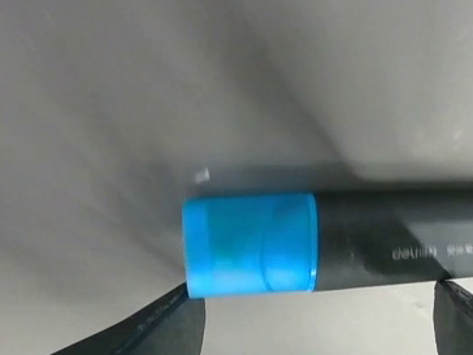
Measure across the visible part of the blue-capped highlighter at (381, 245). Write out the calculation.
Real size ~ 2.5 cm
Opposite edges: (378, 191), (384, 283)
Size in pixels = sqrt((384 - 378)**2 + (283 - 191)**2) = 92 px
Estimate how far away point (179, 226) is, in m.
0.135
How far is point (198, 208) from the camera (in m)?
0.122
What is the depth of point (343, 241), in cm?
12.7
